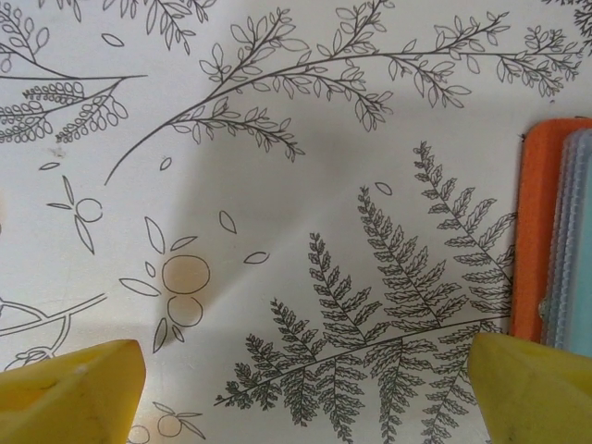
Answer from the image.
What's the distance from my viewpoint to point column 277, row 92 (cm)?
9.4

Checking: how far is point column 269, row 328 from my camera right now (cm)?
9.9

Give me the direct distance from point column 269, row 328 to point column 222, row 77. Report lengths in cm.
6.8

